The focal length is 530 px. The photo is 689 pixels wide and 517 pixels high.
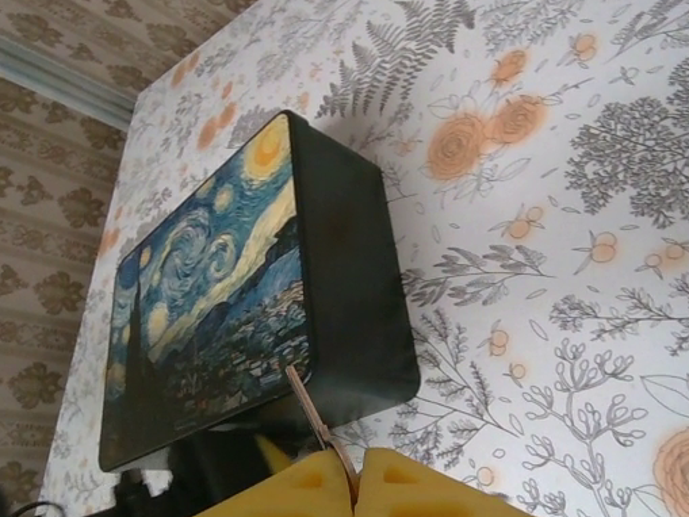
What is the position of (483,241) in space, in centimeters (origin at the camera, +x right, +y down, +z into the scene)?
(7.9, -1.0, 30.1)

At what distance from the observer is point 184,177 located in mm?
626

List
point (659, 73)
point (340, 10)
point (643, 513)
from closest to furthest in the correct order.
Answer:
1. point (643, 513)
2. point (659, 73)
3. point (340, 10)

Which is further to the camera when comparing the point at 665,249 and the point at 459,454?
the point at 459,454

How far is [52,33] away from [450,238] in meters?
0.716

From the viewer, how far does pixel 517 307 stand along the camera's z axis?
274 millimetres

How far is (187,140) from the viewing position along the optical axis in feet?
2.150

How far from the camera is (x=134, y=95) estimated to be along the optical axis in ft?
2.897

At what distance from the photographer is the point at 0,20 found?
2.431ft

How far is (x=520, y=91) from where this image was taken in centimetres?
31.2

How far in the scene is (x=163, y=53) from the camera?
2.523 ft

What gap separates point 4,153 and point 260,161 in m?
0.649

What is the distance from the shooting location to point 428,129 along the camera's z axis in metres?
0.358

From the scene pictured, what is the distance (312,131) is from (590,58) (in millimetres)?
162

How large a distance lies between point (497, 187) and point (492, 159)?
0.064ft

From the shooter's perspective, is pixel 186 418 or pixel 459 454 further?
pixel 186 418

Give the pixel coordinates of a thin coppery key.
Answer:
[317,420]

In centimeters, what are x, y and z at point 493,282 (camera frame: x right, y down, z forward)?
(8.1, 1.3, 28.9)
